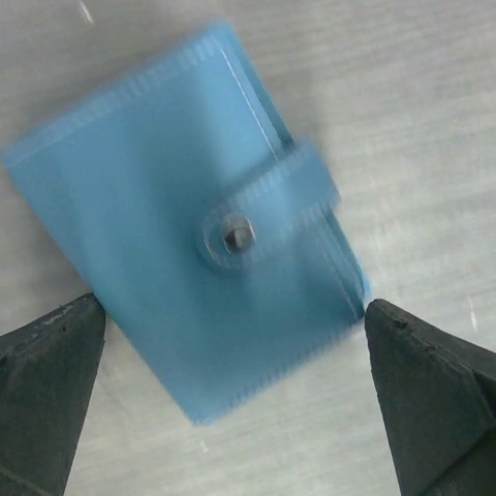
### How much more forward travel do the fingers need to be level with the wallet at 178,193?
About 13 millimetres, forward only.

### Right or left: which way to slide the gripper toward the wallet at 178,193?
That's left.

